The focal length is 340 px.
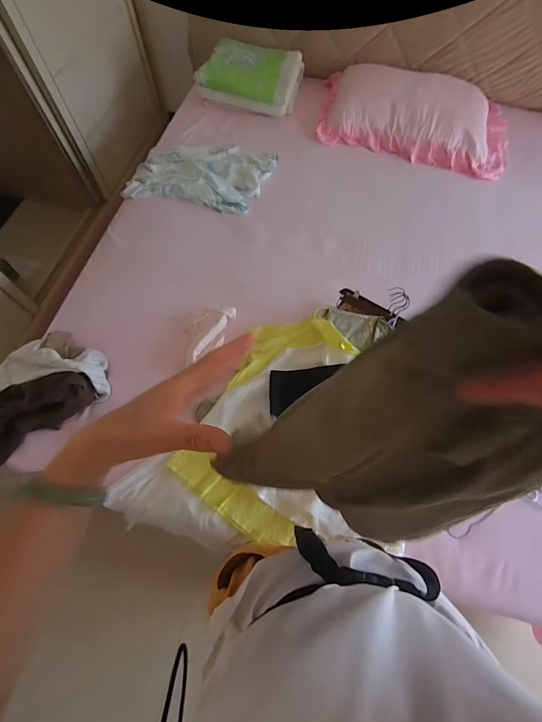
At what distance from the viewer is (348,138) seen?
142.3cm

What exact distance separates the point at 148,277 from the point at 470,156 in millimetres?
1349

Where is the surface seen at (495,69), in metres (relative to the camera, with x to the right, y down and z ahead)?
(0.935, -1.214, 1.409)

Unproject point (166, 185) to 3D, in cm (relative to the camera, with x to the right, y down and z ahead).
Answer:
(-40.1, -67.4, 130.2)

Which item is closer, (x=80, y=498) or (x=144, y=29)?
(x=80, y=498)

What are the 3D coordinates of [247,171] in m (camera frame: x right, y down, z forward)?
(-0.094, -0.744, 1.324)

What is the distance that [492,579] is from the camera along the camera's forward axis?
812 millimetres

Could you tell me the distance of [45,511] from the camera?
26.0 centimetres

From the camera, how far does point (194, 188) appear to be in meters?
1.290

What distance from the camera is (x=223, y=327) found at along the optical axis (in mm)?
1048

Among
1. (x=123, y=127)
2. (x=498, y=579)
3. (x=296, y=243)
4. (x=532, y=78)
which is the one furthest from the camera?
(x=123, y=127)

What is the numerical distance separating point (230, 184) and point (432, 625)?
1.388m

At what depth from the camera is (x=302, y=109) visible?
1.531 metres

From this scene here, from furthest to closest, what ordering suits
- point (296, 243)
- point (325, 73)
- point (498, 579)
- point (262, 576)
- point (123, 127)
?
point (123, 127) > point (325, 73) > point (296, 243) > point (498, 579) > point (262, 576)

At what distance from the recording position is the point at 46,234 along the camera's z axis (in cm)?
194.3

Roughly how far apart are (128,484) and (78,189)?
5.383 ft

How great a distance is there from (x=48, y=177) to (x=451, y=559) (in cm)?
231.5

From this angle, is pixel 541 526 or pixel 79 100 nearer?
pixel 541 526

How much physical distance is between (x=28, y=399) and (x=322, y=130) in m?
1.473

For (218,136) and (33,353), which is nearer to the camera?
(33,353)

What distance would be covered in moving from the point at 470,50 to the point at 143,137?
1683mm

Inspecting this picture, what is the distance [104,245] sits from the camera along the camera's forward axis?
1229mm

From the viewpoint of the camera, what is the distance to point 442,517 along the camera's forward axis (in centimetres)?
23.1
